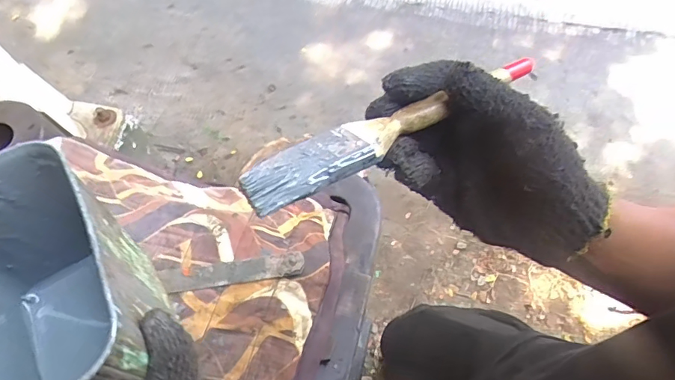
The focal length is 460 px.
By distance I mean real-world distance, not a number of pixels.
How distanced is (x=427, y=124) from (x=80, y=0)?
6.755 feet

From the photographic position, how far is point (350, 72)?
68.29 inches

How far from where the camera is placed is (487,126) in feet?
0.880

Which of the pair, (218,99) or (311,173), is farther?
(218,99)

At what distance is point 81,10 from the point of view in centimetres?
188.8

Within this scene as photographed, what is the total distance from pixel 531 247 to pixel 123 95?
5.027 ft

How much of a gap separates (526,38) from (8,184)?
2177mm

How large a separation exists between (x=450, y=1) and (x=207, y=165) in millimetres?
1305

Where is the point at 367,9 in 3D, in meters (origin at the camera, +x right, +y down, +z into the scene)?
(0.115, -0.688, 1.760)

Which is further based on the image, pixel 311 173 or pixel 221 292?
pixel 221 292

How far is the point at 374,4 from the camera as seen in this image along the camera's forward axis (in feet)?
5.840

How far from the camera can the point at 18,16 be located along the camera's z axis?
188.8 centimetres

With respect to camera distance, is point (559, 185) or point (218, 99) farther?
point (218, 99)

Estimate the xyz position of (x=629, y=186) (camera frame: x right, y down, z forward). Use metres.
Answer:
(1.000, -0.012, 1.581)

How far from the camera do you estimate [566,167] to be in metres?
0.271

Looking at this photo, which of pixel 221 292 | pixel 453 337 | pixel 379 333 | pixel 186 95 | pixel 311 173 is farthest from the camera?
pixel 186 95

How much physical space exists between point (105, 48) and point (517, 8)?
1.626m

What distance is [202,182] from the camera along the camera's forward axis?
1.534 meters

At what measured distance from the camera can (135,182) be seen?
1.735 feet

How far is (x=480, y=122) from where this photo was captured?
268 millimetres

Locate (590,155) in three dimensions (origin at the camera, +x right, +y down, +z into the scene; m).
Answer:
(0.873, -0.120, 1.594)

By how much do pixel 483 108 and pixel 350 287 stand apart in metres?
0.262

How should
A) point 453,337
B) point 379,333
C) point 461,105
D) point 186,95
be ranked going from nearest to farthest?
1. point 461,105
2. point 453,337
3. point 379,333
4. point 186,95
